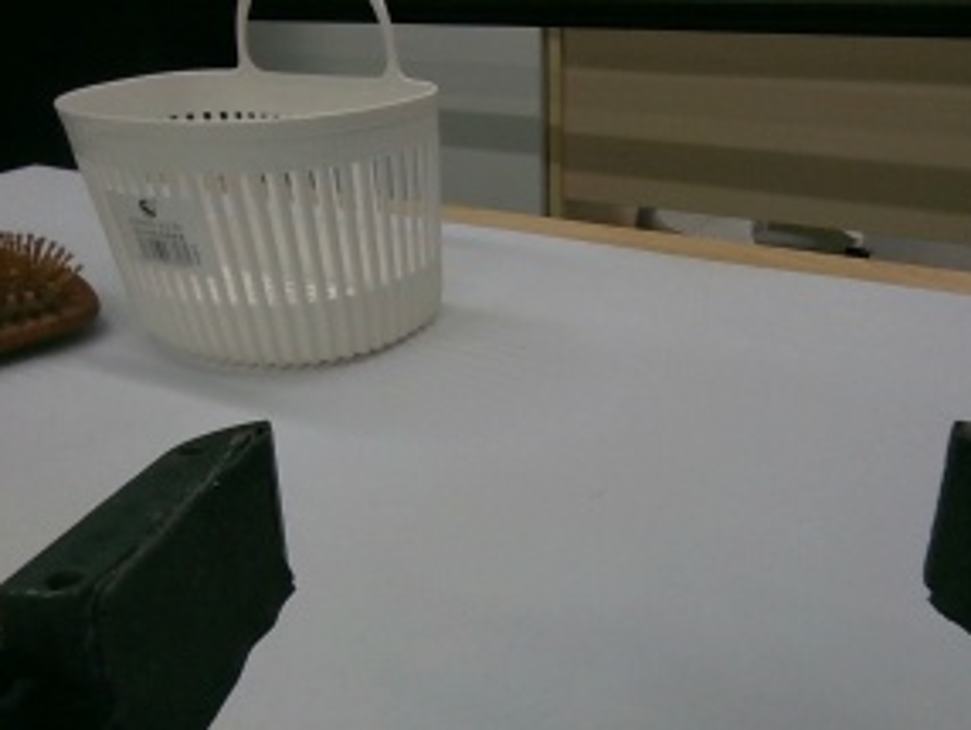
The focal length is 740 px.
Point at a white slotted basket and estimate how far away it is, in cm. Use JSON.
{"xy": [263, 256], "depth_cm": 28.0}
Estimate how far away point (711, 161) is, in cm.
138.4
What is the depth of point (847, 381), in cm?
29.4
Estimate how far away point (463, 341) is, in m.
0.33
